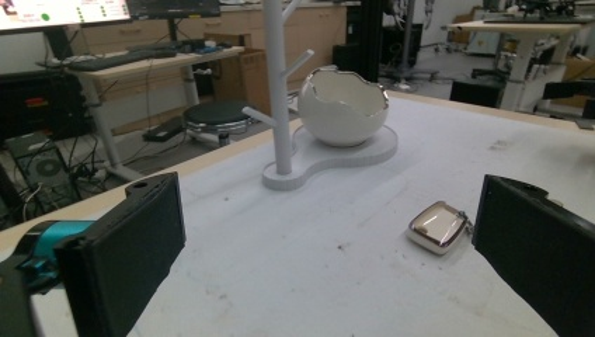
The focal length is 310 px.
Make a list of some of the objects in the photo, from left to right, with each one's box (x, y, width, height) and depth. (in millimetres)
1. black keyboard: [67, 51, 110, 21], 1238 mm
2. white desk: [72, 46, 172, 135], 1378 mm
3. white desk: [131, 94, 464, 243], 284 mm
4. black round stool: [182, 101, 69, 45], 1186 mm
5. cardboard box: [209, 48, 62, 67], 2145 mm
6. white jewelry stand: [243, 0, 154, 191], 396 mm
7. white ceramic bowl: [298, 67, 91, 79], 403 mm
8. black computer tower: [333, 44, 28, 29], 3129 mm
9. black computer tower: [380, 24, 42, 43], 3595 mm
10. silver metallic case: [407, 201, 60, 55], 289 mm
11. white desk: [449, 21, 135, 91], 1774 mm
12. black computer tower: [449, 79, 56, 29], 1863 mm

